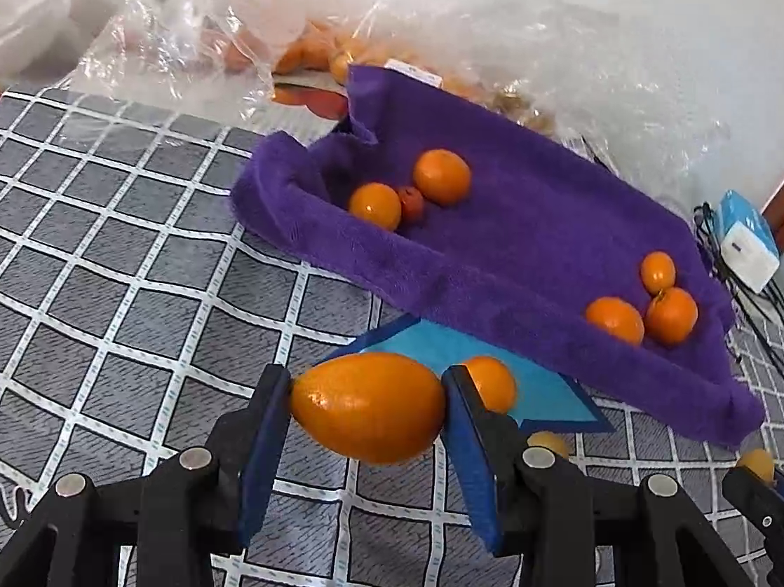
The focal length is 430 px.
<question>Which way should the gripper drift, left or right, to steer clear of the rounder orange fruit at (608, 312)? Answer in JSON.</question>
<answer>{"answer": "left"}</answer>
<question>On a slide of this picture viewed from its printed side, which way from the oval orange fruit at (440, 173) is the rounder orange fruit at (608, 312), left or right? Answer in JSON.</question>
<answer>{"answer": "right"}</answer>
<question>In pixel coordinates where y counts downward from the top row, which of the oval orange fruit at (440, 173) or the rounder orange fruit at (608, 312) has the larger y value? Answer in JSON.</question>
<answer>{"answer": "the rounder orange fruit"}</answer>
